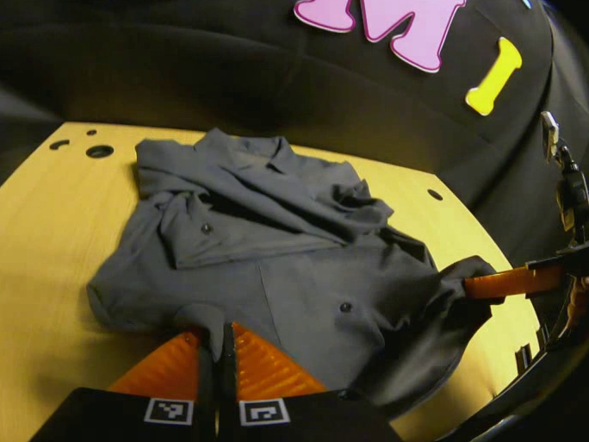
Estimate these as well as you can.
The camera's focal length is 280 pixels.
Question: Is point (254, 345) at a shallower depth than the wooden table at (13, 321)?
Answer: yes

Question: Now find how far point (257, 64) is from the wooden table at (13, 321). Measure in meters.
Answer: About 0.554m.

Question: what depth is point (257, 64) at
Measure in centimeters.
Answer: It's roughly 41.0cm from the lens.

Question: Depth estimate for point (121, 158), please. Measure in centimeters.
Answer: About 40.4cm.

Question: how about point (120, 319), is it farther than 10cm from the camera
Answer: yes

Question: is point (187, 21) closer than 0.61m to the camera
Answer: yes

